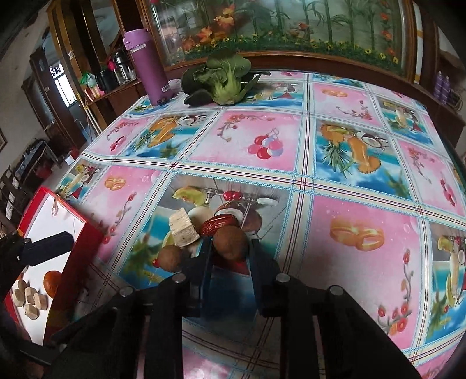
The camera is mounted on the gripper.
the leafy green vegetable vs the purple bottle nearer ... leafy green vegetable
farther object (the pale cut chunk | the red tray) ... red tray
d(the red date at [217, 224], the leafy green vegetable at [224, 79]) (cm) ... 25
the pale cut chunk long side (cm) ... 3
